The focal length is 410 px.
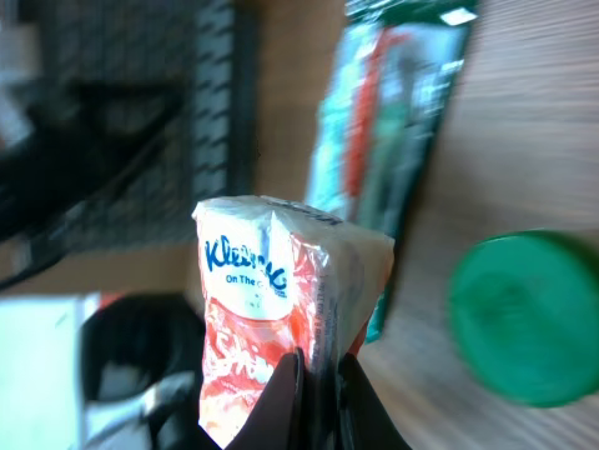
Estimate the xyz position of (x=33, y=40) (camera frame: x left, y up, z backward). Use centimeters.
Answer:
(19.4, 13.4, -30.3)

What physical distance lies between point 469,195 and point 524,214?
0.040m

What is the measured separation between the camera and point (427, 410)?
0.301 metres

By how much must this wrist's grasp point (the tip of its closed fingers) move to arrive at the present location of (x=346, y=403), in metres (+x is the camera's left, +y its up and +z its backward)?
(-0.004, 0.003, 0.023)

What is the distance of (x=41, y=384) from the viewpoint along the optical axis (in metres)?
2.406

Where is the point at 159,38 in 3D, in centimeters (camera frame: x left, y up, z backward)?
(17.1, 22.8, -50.0)

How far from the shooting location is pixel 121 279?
35.03 inches

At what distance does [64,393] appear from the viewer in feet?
8.056

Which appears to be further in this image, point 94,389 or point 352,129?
point 94,389

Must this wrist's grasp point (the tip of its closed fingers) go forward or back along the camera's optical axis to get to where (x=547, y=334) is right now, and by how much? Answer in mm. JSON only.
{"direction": "forward", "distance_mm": 43}

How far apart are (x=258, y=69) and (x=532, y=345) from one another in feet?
1.697

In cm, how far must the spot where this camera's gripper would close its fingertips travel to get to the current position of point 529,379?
9.7

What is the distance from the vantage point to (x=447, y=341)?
0.283m

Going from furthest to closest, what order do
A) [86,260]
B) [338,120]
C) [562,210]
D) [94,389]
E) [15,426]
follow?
[15,426]
[94,389]
[86,260]
[338,120]
[562,210]

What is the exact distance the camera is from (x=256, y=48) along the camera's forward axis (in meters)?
0.572

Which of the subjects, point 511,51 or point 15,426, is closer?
point 511,51

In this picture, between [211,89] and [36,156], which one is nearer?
[36,156]

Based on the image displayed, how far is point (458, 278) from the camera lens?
0.171m

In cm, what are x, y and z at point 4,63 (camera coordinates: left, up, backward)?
(19.9, 11.0, -28.2)

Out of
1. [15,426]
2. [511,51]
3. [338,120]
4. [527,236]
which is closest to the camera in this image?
[527,236]

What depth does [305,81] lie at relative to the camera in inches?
17.81

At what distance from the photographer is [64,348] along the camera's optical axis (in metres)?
2.434

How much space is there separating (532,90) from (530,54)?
2.1cm

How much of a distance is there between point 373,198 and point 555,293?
18.1 cm

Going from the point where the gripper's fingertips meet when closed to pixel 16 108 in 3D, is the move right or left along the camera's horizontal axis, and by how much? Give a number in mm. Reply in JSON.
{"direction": "left", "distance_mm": 191}

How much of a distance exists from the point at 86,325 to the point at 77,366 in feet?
0.479

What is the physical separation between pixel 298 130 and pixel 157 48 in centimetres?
20.7
